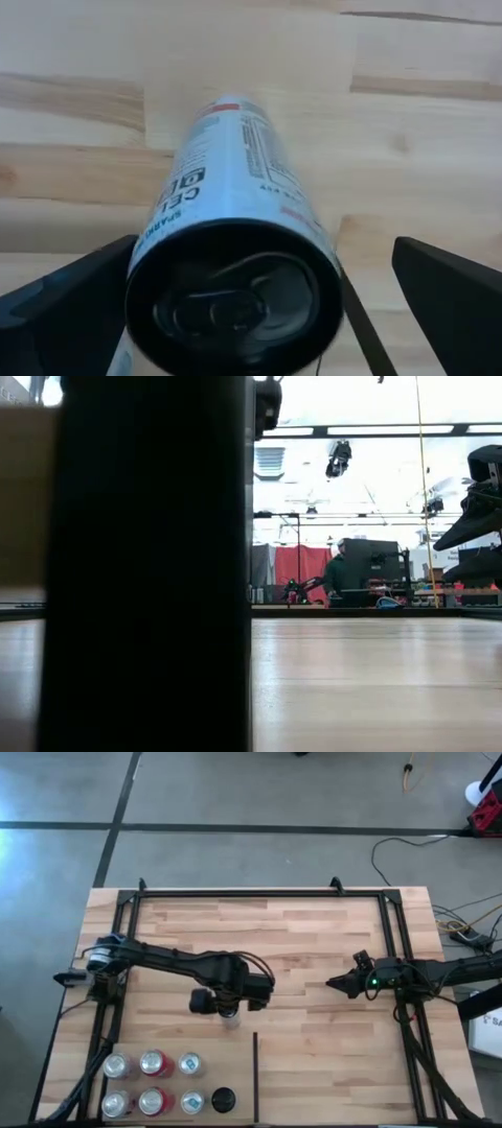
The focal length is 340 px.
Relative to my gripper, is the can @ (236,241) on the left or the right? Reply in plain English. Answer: Left, I think.
